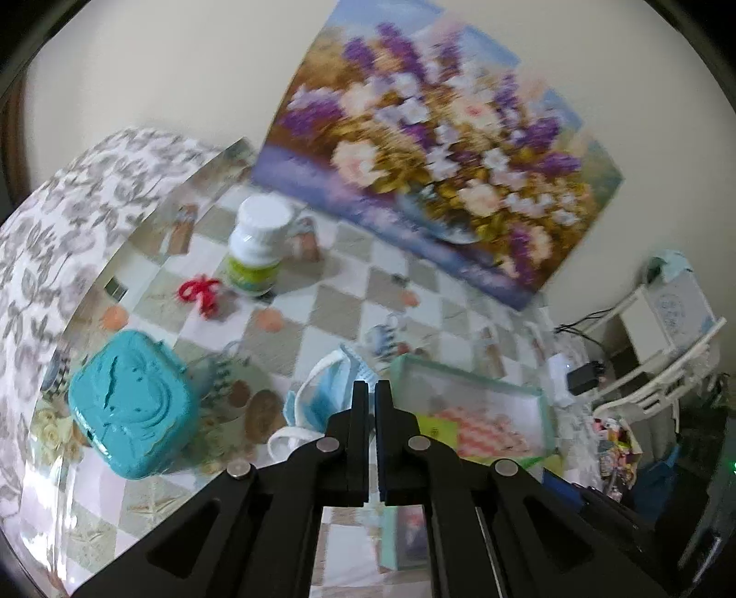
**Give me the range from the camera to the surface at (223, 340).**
Depth: 25.7 cm.

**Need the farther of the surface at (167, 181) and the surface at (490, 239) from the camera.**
My answer is the surface at (490, 239).

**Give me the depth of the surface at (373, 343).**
That's 34.1 cm.

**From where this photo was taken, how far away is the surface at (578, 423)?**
Close to 47.2 cm.

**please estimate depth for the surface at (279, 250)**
Around 25.9 cm.

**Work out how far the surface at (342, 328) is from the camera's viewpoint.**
Estimated at 33.2 cm.

